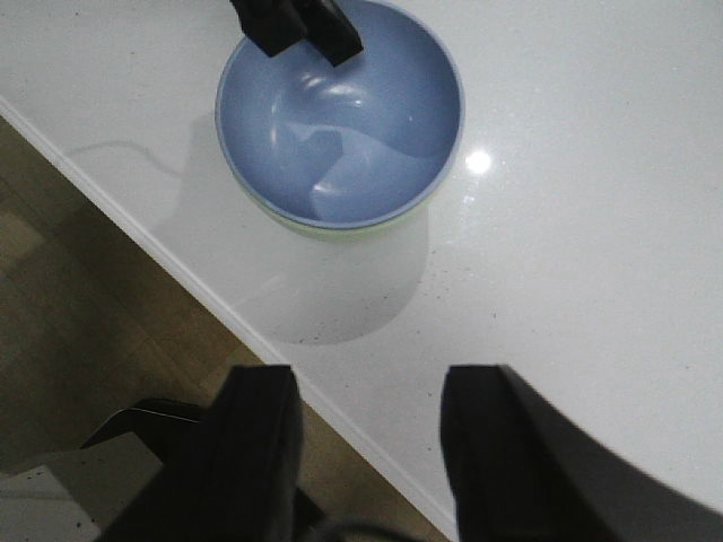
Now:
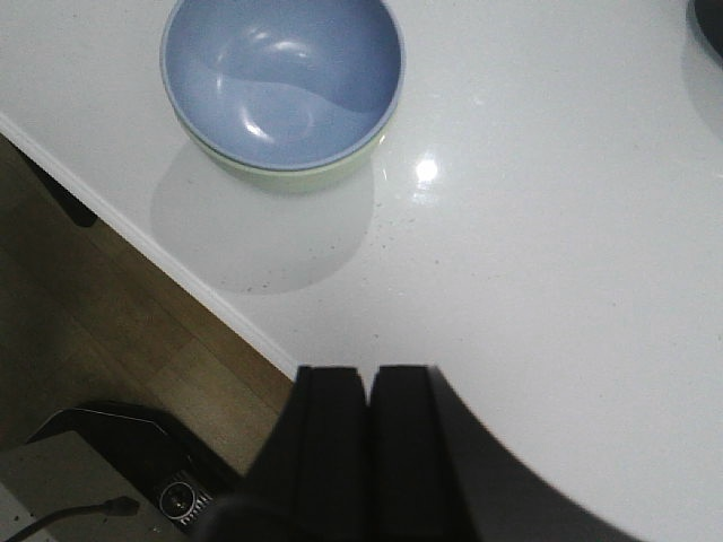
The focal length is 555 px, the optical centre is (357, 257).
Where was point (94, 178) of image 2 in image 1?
[152, 224]
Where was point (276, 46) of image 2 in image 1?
[330, 90]
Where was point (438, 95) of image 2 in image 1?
[498, 133]
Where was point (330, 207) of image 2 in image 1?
[383, 254]
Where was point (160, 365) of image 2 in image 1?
[214, 366]
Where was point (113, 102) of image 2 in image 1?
[170, 144]
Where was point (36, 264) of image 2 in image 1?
[98, 265]
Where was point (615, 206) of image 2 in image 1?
[689, 255]
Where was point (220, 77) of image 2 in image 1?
[274, 128]
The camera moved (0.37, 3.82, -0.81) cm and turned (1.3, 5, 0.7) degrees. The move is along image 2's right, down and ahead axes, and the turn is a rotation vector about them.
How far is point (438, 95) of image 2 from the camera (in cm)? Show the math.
In image 1: (498, 133)
Lens distortion: small
Without the rotation = (498, 133) rotated by (-1.3, -5, -0.7) degrees = (445, 147)
Disparity in y = 147 - 95 = 52 px
Pixels from centre = 147 - 257 = -110 px
Depth = (focal length * move down - pixels from centre * move ahead) / disparity = (555 * 3.82 - (-110) * (-0.81)) / 52 = (2120.1 - 89.1) / 52 = 2031 / 52 = 39.1 cm
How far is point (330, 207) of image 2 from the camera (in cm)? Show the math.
In image 1: (383, 254)
Lens distortion: small
Without the rotation = (383, 254) rotated by (-1.3, -5, -0.7) degrees = (335, 267)
Disparity in y = 267 - 207 = 60 px
Pixels from centre = 267 - 257 = 10 px
Depth = (focal length * move down - pixels from centre * move ahead) / disparity = (555 * 3.82 - 10 * (-0.81)) / 60 = (2120.1 - (-8.1)) / 60 = 2128.2 / 60 = 35.5 cm
